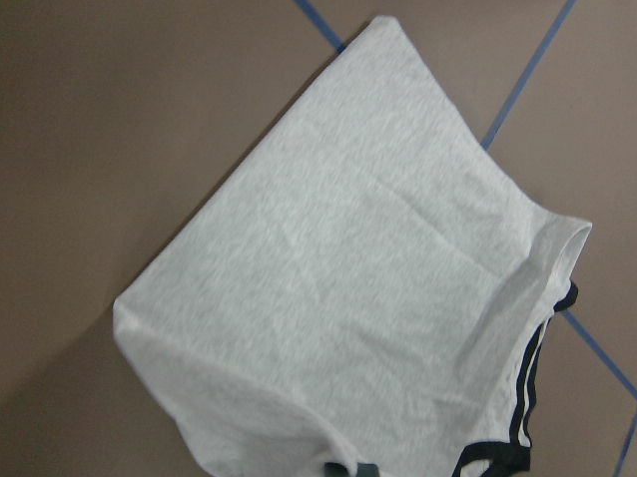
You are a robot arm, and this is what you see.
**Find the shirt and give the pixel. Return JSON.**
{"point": [347, 277]}

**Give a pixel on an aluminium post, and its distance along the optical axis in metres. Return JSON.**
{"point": null, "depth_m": null}

